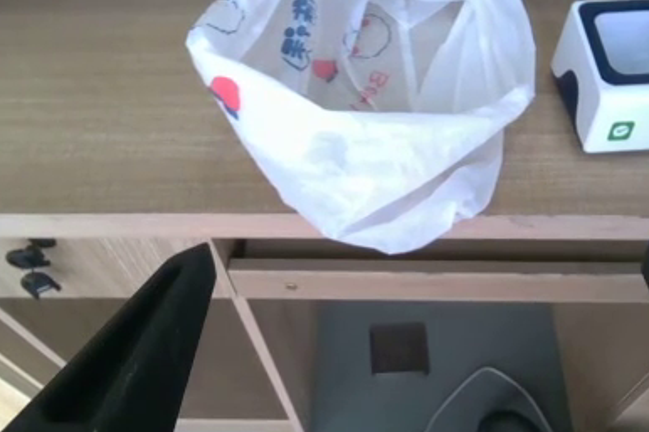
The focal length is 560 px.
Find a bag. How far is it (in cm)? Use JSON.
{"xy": [365, 64], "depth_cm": 50.2}
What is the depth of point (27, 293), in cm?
53.9
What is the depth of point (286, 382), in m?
0.813
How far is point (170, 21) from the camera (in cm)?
55.0
